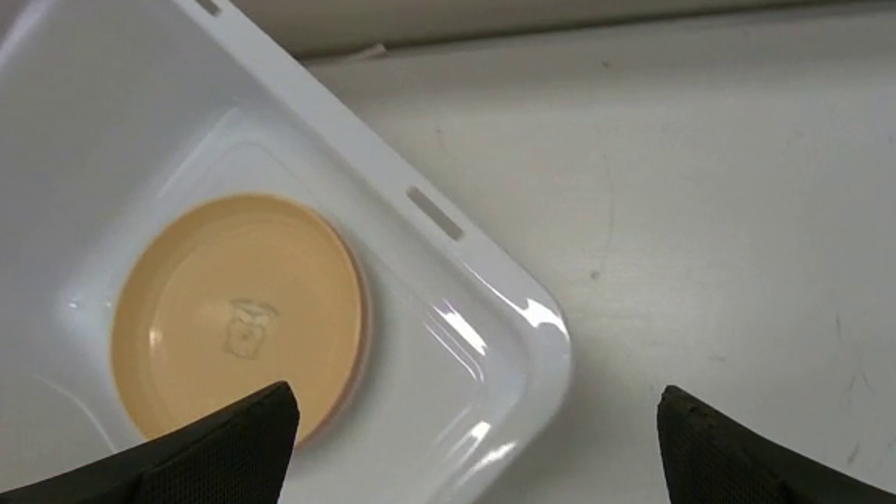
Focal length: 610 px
Does the end effector need a leftward or rightward shift to align with the yellow-orange plate @ (244, 298)?
A) left B) right
A
gripper pushed 20 inches where it points... still short of the yellow-orange plate @ (244, 298)?
A) Yes B) No
B
